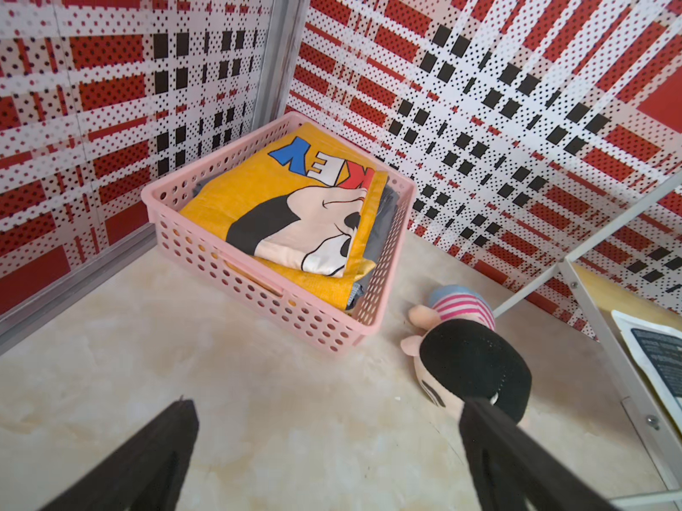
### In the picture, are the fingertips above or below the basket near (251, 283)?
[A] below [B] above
[A] below

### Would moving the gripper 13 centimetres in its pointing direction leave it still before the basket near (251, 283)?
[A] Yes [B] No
[A] Yes

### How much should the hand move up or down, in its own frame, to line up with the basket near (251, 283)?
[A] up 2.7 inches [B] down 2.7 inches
[B] down 2.7 inches

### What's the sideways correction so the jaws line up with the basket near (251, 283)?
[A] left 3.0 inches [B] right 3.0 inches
[A] left 3.0 inches

